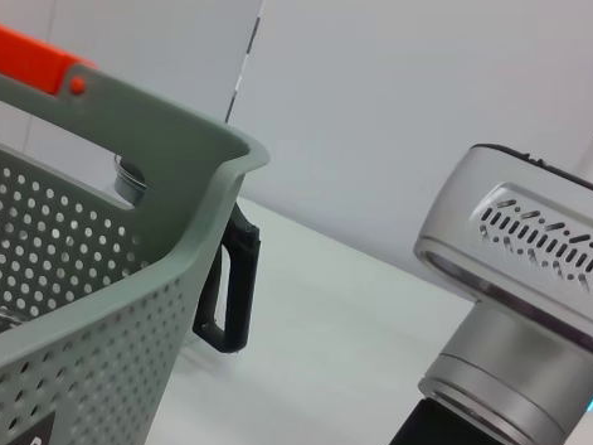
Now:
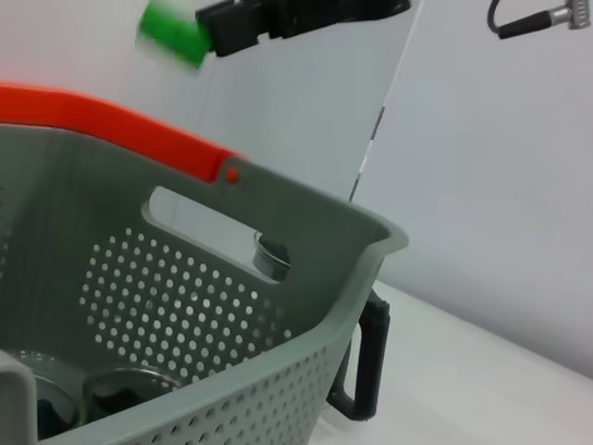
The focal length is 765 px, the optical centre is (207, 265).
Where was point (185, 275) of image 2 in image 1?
[30, 202]
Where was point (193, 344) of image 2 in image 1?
[43, 280]
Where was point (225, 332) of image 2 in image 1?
[78, 265]
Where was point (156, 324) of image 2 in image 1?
[1, 258]
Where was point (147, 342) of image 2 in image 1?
out of view
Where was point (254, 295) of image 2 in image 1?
[108, 223]
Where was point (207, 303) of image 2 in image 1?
[56, 233]
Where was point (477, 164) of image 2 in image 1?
[354, 82]
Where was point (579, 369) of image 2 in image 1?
[449, 288]
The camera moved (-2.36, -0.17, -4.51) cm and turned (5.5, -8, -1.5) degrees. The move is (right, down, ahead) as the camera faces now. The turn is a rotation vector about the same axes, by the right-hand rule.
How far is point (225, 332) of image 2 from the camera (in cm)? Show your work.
Match in image 1: (78, 265)
Lens distortion: small
Without the rotation = (78, 265) rotated by (-5.5, 8, 1.5) degrees = (185, 336)
Disparity in x = 185 - 225 = -40 px
Pixels from centre = 185 - 207 = -22 px
Depth = (focal length * move right - pixels from centre * move ahead) / disparity = (765 * (-2.36) - (-22) * (-4.51)) / (-40) = (-1805.4 - 99.22) / (-40) = -1904.62 / (-40) = 47.6 cm
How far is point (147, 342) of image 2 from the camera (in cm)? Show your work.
Match in image 1: out of view, so can't triangulate
Depth by eye: about 51.4 cm
